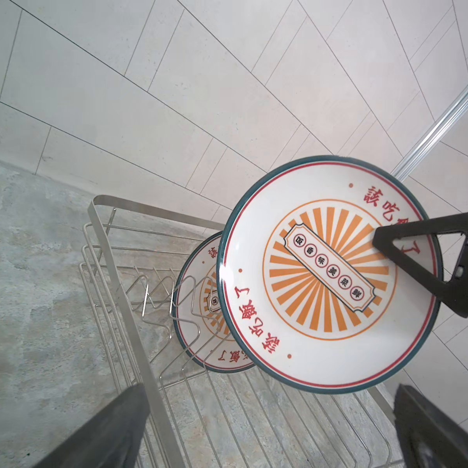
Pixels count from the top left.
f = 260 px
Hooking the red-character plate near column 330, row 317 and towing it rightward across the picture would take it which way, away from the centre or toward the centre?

away from the centre

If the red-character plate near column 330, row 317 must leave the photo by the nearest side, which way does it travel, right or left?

right

